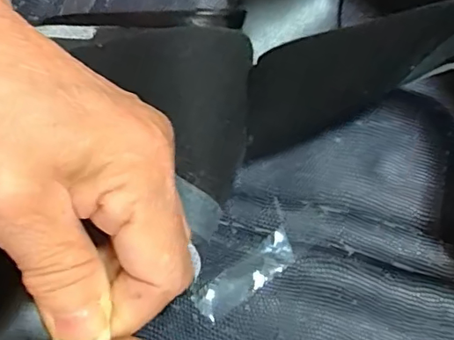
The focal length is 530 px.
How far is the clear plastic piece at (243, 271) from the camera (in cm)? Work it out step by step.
Opposite edges: (196, 310), (290, 245)
Real span ≈ 5.0 cm
Apparent span = √((290 - 196)² + (310 - 245)²) = 114 px
Depth = focal length × real span / apparent span = 530 × 5.0 / 114 = 23.2 cm
